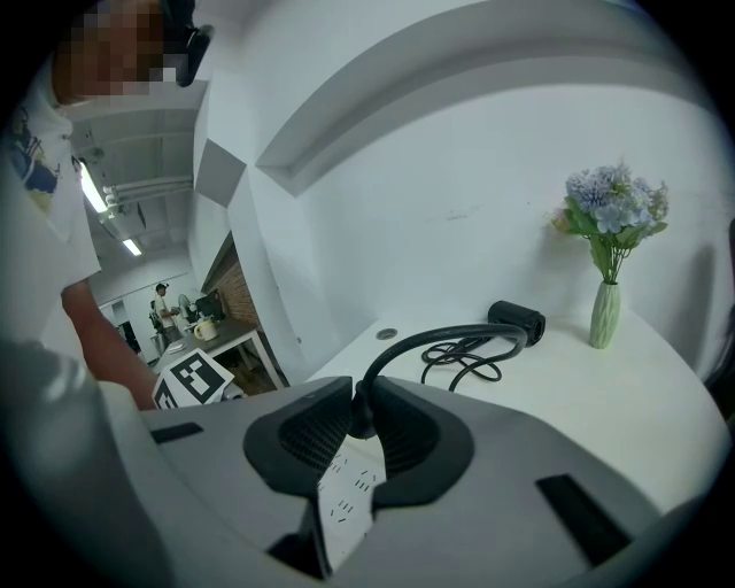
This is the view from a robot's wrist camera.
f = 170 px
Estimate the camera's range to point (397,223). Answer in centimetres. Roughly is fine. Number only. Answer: 49
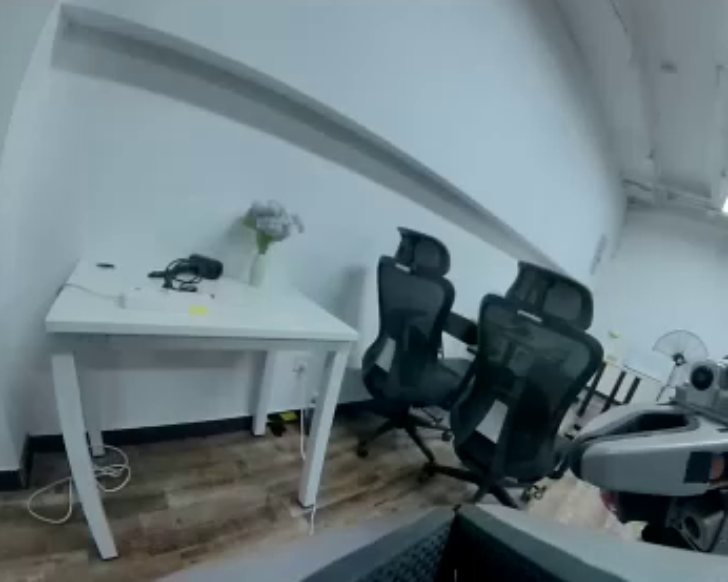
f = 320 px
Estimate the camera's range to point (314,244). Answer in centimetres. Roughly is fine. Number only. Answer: 158
